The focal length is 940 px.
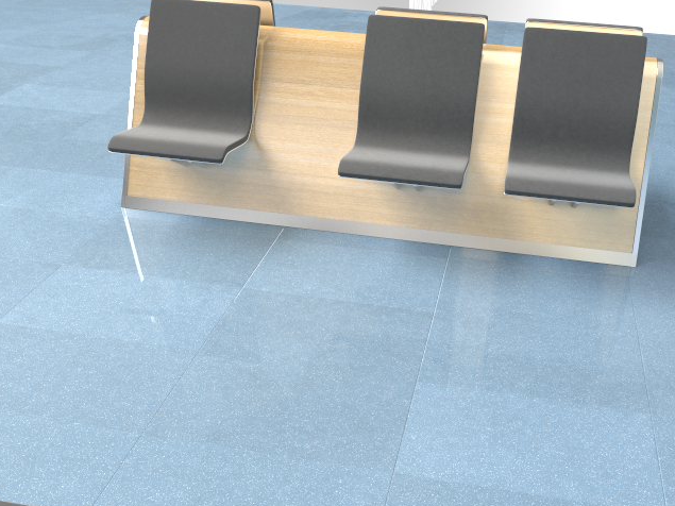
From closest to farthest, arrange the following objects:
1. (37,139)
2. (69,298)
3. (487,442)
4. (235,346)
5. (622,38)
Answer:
(487,442) < (235,346) < (69,298) < (622,38) < (37,139)

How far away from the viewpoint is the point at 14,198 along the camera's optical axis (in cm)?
436

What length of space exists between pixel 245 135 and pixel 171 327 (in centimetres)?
112

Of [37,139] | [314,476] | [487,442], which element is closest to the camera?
[314,476]

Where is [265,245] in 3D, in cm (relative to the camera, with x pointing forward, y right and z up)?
(399, -30, 3)

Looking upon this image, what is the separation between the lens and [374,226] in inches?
162

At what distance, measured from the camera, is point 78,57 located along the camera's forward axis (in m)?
6.89

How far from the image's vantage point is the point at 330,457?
2.66 metres

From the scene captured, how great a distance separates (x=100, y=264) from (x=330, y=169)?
3.49 feet

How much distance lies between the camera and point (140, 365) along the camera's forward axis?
307 centimetres

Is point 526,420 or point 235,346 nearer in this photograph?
point 526,420

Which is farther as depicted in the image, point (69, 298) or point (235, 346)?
point (69, 298)

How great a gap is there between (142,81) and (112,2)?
201 inches

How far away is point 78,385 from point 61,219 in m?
1.39

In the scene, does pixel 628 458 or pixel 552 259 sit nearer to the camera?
pixel 628 458

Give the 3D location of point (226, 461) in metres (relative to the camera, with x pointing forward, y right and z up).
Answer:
(2.62, -0.31, -0.58)

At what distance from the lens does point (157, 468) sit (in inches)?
102

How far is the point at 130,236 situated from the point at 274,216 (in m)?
0.63

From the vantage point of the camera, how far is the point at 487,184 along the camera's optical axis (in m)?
4.01

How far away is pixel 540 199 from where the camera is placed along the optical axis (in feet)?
13.0

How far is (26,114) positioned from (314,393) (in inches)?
134

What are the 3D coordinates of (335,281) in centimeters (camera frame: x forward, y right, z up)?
(369, -1, -11)

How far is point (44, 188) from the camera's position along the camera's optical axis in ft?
14.7
